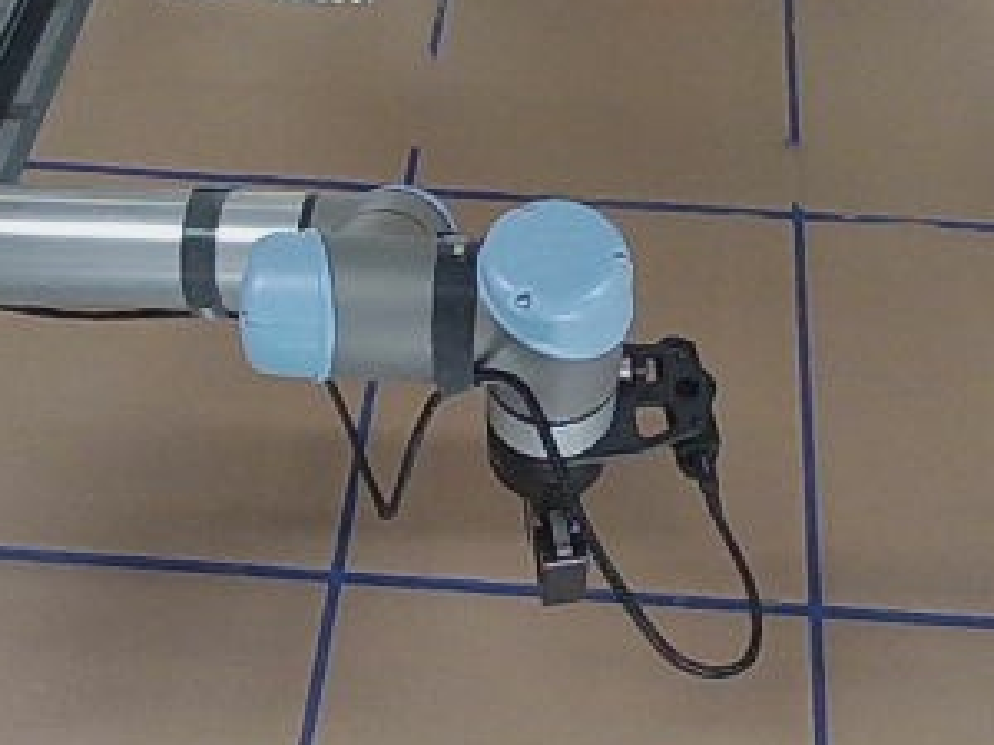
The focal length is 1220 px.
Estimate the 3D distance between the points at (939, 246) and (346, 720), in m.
0.708
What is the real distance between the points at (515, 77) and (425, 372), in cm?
77.4
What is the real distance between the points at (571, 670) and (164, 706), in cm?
32.3
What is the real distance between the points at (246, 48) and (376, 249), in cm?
83.4
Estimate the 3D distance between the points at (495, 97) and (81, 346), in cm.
49.2
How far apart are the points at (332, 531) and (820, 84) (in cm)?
70.4
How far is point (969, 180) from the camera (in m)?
1.268
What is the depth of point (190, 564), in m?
1.032
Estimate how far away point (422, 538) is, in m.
1.045
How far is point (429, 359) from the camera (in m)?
0.605
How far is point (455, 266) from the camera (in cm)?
60.8
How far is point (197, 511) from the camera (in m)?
1.060
